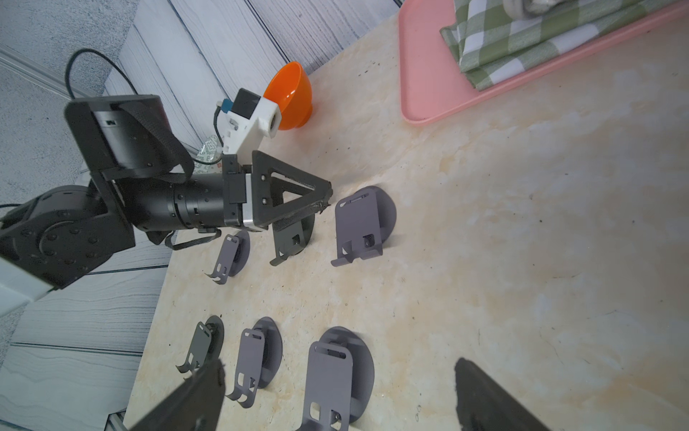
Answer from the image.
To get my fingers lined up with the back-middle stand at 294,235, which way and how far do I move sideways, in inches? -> Left by 2.6 inches
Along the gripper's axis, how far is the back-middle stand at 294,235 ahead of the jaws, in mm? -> 244 millimetres
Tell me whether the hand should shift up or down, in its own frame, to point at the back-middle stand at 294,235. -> Down
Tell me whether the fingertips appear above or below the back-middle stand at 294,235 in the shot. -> Below
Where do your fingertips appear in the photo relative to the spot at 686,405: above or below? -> Above
